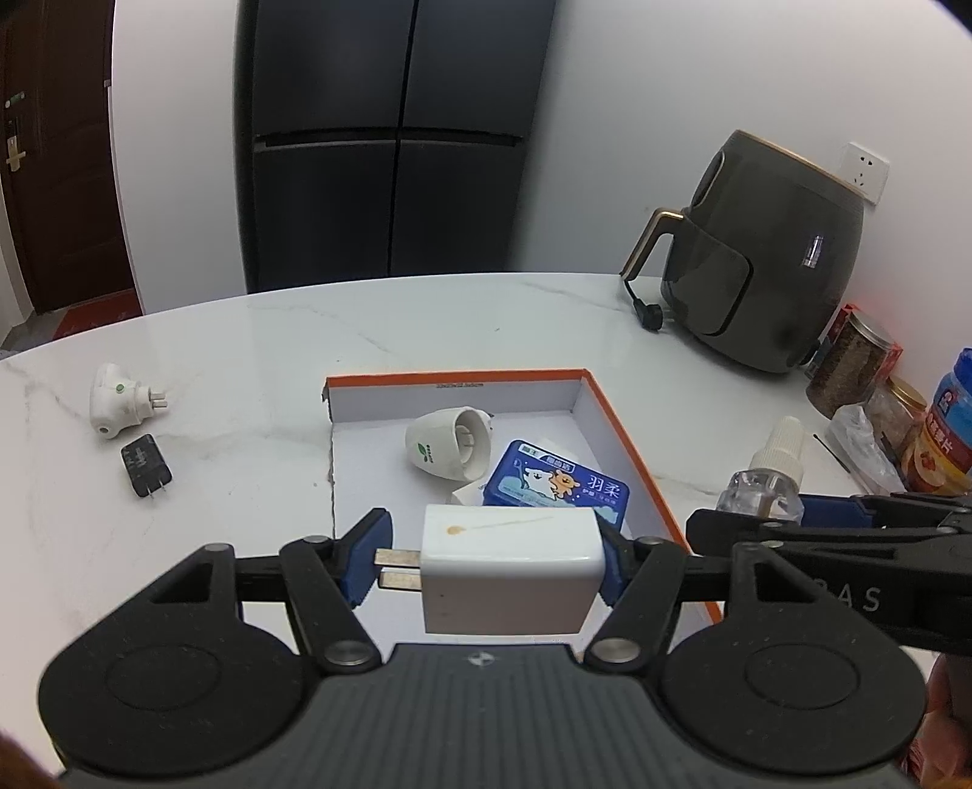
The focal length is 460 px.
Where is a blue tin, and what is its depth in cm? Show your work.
Pixel: (559, 483)
Edge pixels: (493, 470), (630, 495)
Apparent size = √((630 - 493)² + (495 - 470)²) = 139 px
Actual size ≈ 9.3 cm
Distance = focal length · actual size / apparent size = 460 · 9.3 / 139 = 30.8 cm
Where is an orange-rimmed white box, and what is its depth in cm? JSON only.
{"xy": [456, 380], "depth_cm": 37.7}
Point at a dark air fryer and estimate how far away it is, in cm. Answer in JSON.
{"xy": [772, 261], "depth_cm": 44.7}
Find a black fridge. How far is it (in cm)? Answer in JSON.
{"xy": [389, 140], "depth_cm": 106.7}
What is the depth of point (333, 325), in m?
0.486
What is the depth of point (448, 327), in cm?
51.3
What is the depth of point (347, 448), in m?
0.357
